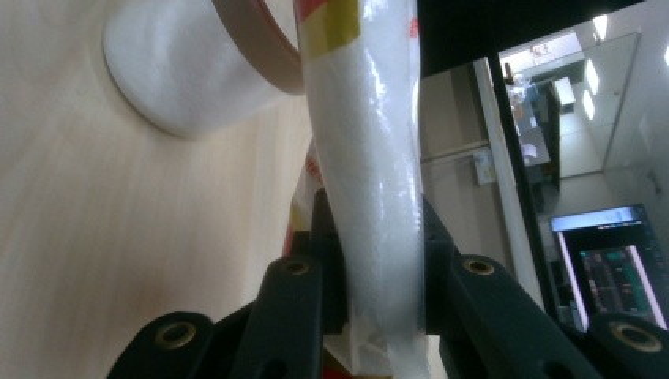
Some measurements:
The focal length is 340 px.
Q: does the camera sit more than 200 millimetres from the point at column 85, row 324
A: no
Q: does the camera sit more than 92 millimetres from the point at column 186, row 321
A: no
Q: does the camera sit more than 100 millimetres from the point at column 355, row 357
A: no
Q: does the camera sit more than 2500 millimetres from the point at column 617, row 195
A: yes
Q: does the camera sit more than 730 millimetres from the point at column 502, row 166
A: yes
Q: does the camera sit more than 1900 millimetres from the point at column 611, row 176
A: yes
